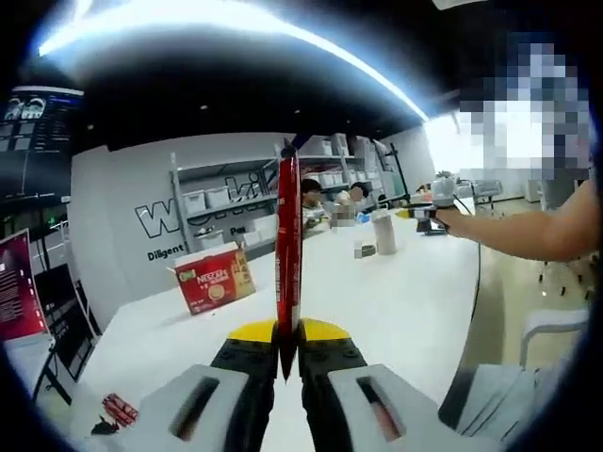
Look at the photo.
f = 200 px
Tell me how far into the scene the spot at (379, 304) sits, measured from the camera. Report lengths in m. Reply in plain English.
From the lens, the spot at (379, 304) is about 0.385 m away.
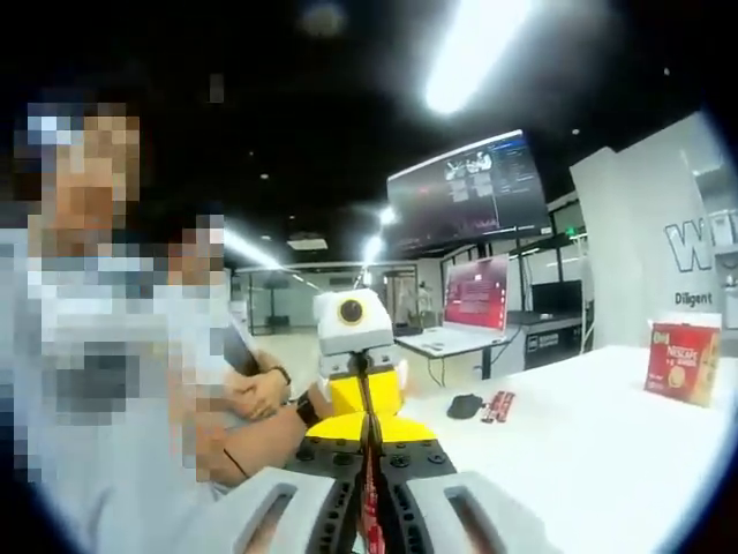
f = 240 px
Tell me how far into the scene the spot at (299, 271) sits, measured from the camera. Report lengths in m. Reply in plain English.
From the lens, the spot at (299, 271) is about 4.904 m away.
